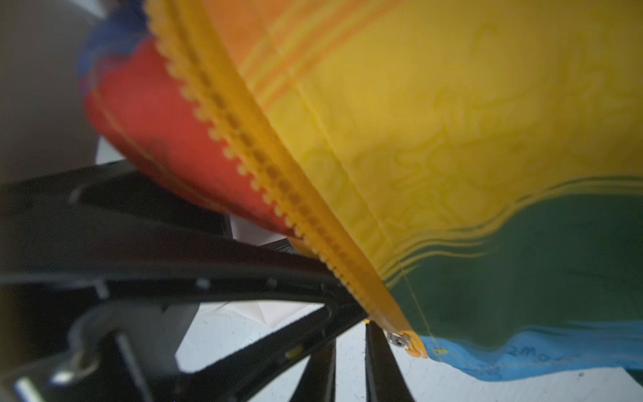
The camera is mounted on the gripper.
The distance from the camera to point (314, 383) is 64 mm.
The distance of point (548, 377) from point (529, 388) is about 13 mm.
The additional distance from the camera to point (529, 388), beyond point (327, 360), is 58 mm.
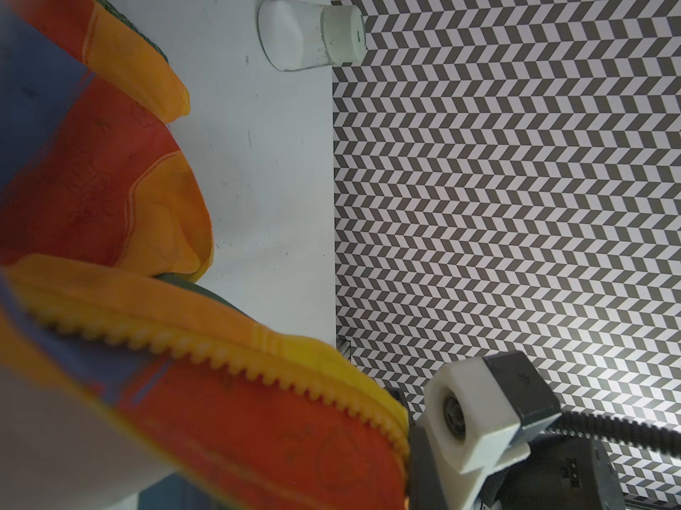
The distance from the camera to point (452, 21) is 476 mm.
The distance of point (570, 369) from point (452, 21) is about 649 mm.
The additional distance from the camera to point (570, 369), beyond point (645, 65), is 127 mm.
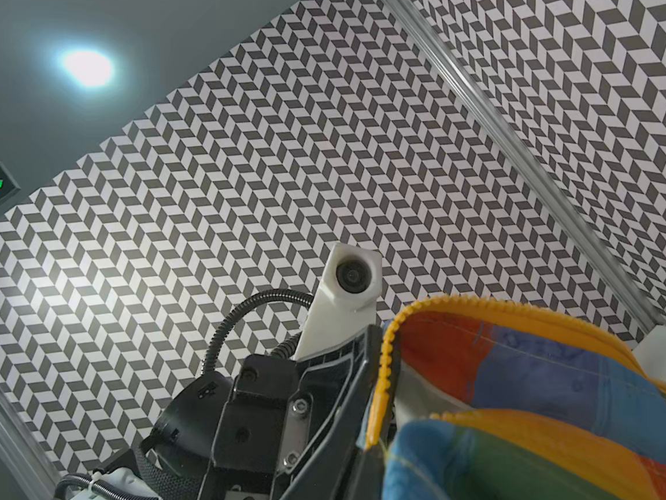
The distance from the camera to point (363, 458) is 82 mm.
The distance of point (54, 479) from point (152, 397) is about 213 mm.
